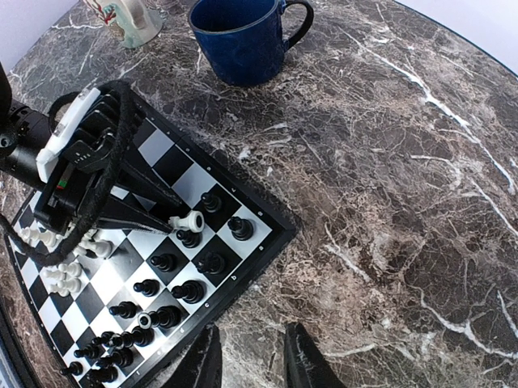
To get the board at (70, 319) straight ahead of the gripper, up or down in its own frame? down
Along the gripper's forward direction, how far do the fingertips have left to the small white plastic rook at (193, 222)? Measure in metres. 0.127 metres
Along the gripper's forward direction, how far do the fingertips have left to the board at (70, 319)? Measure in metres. 0.084 metres
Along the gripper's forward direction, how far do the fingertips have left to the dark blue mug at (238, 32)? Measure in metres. 0.185 metres
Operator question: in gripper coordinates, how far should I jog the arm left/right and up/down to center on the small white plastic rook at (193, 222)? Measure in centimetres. 4.8 centimetres to the left, then 2.9 centimetres down
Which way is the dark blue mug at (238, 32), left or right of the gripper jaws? left
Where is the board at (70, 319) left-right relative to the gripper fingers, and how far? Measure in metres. 0.187 metres to the left
